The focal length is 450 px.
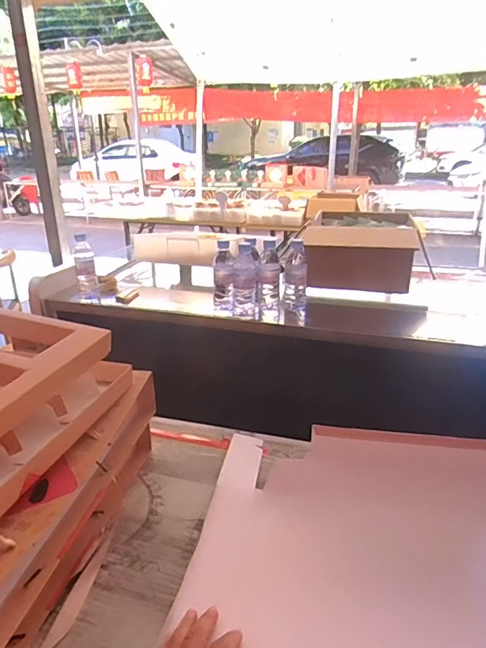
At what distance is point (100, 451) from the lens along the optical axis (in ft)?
1.915

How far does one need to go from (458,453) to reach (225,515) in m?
0.338

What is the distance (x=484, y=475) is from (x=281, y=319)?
66.4cm

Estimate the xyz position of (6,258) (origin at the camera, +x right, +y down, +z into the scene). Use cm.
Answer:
(-127.5, -35.3, 240.7)

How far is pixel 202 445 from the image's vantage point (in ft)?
2.577

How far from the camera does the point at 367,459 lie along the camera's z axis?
0.642 metres

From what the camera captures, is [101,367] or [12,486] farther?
[101,367]

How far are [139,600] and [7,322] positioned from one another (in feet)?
1.340

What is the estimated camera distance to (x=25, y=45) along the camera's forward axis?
7.196 feet

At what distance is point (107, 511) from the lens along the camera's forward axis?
643mm

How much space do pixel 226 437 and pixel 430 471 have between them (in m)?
0.345

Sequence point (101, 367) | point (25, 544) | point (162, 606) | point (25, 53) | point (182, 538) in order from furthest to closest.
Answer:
point (25, 53) → point (101, 367) → point (182, 538) → point (162, 606) → point (25, 544)

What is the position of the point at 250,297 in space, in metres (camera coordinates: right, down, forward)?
(0.018, -0.067, 1.136)

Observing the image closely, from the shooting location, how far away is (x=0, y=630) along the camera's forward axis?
0.409m

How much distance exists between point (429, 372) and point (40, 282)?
1083 mm

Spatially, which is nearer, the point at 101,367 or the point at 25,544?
the point at 25,544

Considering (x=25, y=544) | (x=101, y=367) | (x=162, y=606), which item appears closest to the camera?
(x=25, y=544)

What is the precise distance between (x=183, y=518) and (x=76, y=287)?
0.877 metres

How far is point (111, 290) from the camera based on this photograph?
1385 millimetres

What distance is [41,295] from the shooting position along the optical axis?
129.8 cm

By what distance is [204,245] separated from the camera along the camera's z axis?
1.534 metres

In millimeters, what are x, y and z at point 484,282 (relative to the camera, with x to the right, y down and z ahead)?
(819, -140, 1516)

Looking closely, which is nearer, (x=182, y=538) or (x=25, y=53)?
(x=182, y=538)
